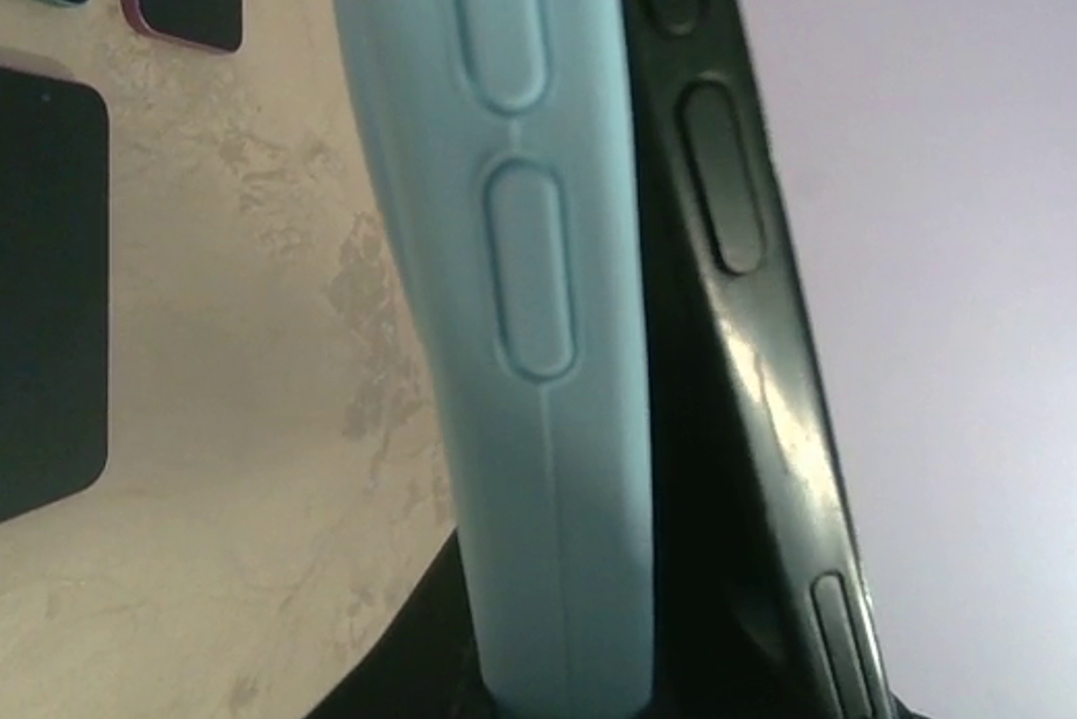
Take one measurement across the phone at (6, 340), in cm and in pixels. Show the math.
Real span ≈ 14.4 cm
Edges: (3, 68), (8, 518)
Span in the image = √((8 − 3)² + (518 − 68)²) = 450 px
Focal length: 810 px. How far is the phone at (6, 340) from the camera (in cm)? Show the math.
Depth = focal length × real span ÷ span in the image = 810 × 14.4 ÷ 450 = 25.9 cm
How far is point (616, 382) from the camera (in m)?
0.046
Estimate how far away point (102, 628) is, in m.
0.306
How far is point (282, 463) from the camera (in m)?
0.431
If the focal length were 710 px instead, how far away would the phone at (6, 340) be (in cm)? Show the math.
Depth = focal length × real span ÷ span in the image = 710 × 14.4 ÷ 450 = 22.7 cm
